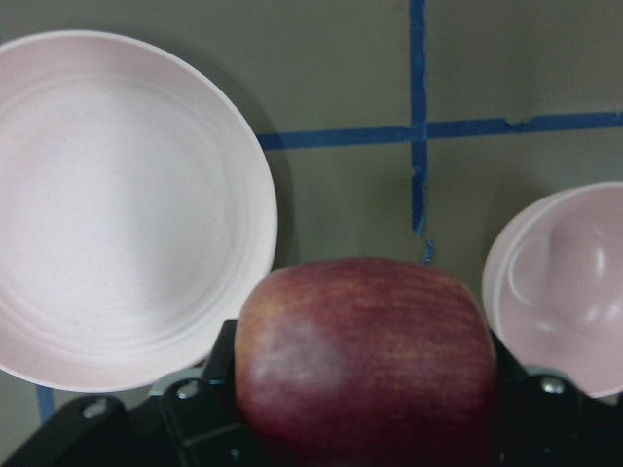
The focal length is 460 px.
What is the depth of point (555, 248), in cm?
29.4
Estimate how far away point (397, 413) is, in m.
0.110
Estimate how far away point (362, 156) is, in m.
0.276
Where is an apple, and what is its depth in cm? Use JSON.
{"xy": [366, 354], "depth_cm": 11.3}
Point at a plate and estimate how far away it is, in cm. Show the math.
Position in the image: (121, 204)
Edge pixels: (138, 41), (138, 386)
Apparent span = 386 - 41 = 345 px
Physical span ≈ 19.2 cm
Depth = focal length · physical span / apparent span = 460 · 19.2 / 345 = 25.6 cm
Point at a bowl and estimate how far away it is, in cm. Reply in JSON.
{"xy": [565, 288], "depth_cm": 30.2}
